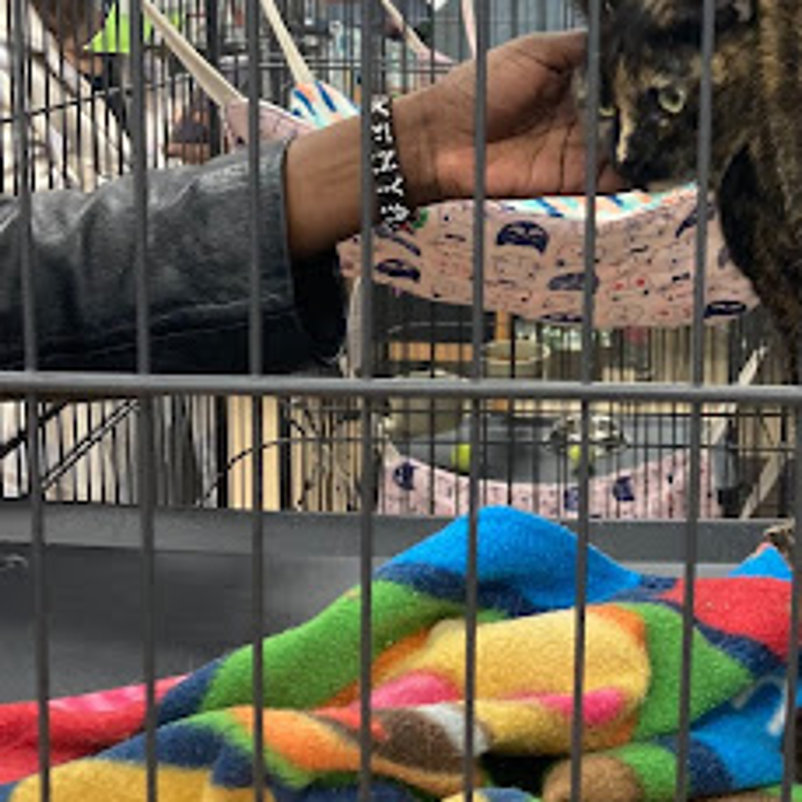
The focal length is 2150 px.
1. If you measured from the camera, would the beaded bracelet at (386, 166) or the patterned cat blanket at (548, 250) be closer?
beaded bracelet
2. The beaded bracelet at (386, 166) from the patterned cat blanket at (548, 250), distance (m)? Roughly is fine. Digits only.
0.4
